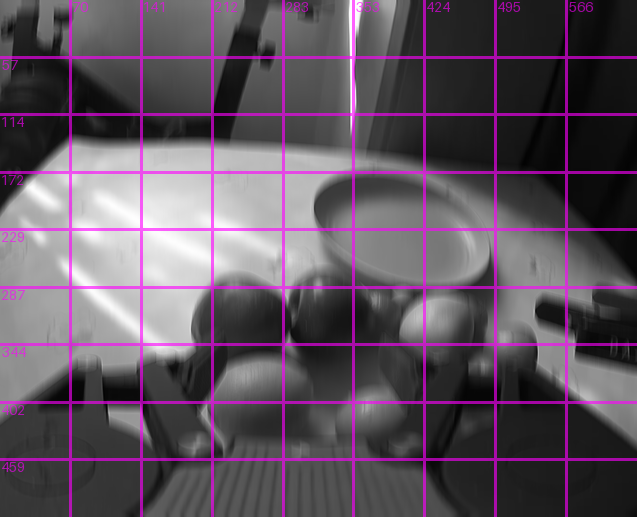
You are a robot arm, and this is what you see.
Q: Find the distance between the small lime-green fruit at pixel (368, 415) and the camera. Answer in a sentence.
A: The depth at the small lime-green fruit at pixel (368, 415) is 21.3 cm.
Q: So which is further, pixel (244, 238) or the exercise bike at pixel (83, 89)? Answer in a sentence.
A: Ranking pixel (244, 238) and the exercise bike at pixel (83, 89) by depth, the farther comes out as the exercise bike at pixel (83, 89).
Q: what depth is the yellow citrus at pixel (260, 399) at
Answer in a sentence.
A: Relative to the camera, the yellow citrus at pixel (260, 399) sits at a depth of 19.4 cm.
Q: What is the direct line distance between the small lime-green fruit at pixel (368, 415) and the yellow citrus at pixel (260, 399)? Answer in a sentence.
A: Going straight from the small lime-green fruit at pixel (368, 415) to the yellow citrus at pixel (260, 399) covers 7.1 cm.
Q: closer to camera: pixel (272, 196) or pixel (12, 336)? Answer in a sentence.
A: Looking at pixel (272, 196) and pixel (12, 336), what sits nearer the lens is pixel (12, 336).
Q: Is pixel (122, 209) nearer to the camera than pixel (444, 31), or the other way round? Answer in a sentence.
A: Weighing pixel (444, 31) against pixel (122, 209) for camera distance, the nearer is pixel (122, 209).
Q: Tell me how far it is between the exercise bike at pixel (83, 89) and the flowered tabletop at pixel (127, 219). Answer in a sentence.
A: In the real scene, the exercise bike at pixel (83, 89) and the flowered tabletop at pixel (127, 219) are separated by 60.6 cm, point to point.
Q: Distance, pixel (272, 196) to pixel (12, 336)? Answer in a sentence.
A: The 3D distance between pixel (272, 196) and pixel (12, 336) comes to 33.2 cm.
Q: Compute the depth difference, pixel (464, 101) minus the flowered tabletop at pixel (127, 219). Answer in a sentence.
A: The offset in depth of pixel (464, 101) relative to the flowered tabletop at pixel (127, 219) is 16.8 cm.
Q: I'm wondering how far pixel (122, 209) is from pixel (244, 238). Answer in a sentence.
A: The vector from pixel (244, 238) to pixel (122, 209) has a length of 15.6 cm.
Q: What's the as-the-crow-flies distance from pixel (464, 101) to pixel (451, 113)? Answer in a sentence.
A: The direct distance between pixel (464, 101) and pixel (451, 113) works out to 3.2 cm.
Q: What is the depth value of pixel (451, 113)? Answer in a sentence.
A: Seen from the camera, pixel (451, 113) lies at a depth of 54.3 cm.
